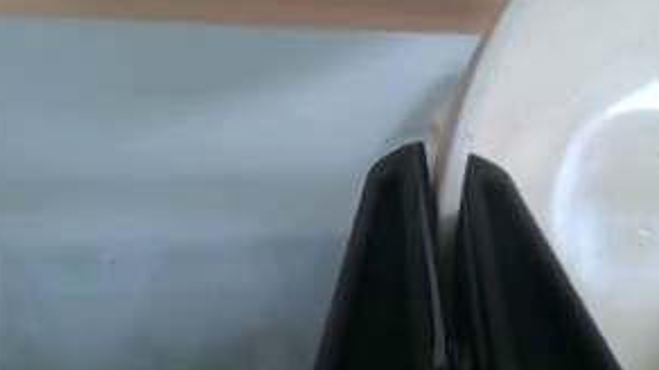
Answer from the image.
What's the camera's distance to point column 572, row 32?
5.9 inches
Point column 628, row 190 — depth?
6.8 inches
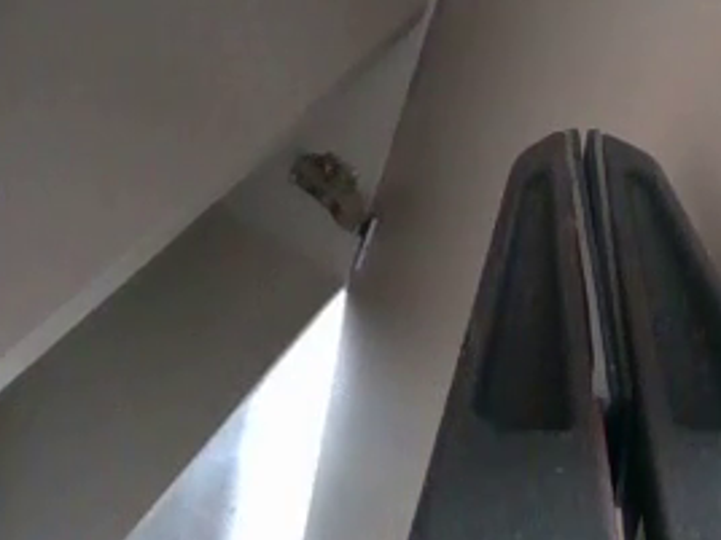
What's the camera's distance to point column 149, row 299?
26.0 inches
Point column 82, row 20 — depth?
16.4 inches
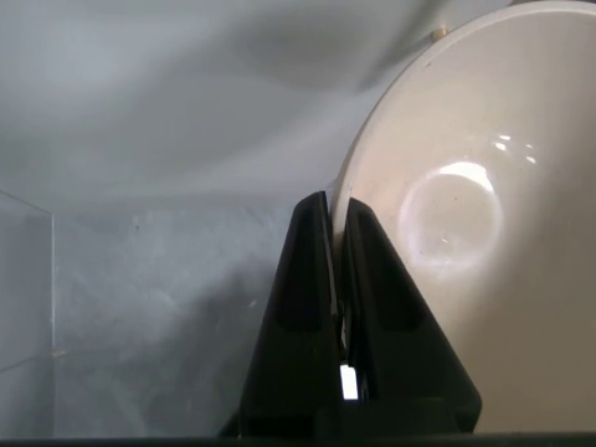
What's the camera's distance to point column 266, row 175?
20.1 inches
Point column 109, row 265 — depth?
27.8 inches
